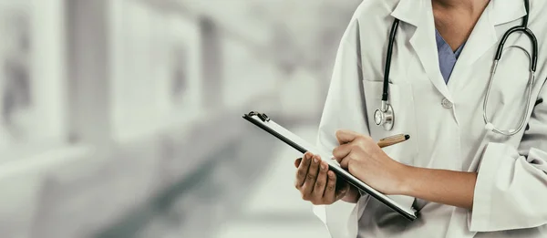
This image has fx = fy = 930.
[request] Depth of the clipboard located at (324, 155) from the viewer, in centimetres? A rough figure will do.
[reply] I'd say 143 cm.
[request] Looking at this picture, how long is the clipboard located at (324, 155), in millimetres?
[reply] Somewhere around 290 mm.
